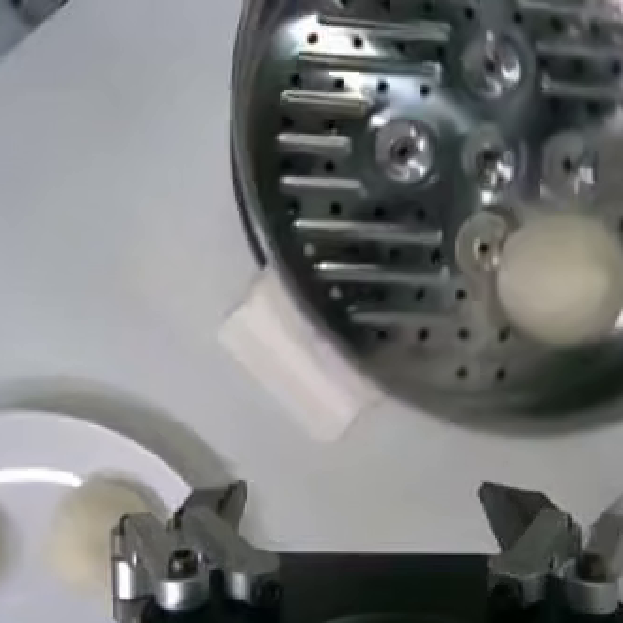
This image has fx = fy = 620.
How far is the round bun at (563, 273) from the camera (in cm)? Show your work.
Physical size ≈ 7.4 cm
Edge pixels: (563, 213), (563, 347)
Size in the image = 347 - 213 = 134 px
Depth = focal length · physical size / size in the image = 620 · 7.4 / 134 = 34.2 cm
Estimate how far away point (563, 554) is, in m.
0.16
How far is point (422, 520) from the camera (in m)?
0.52
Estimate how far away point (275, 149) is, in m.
0.34
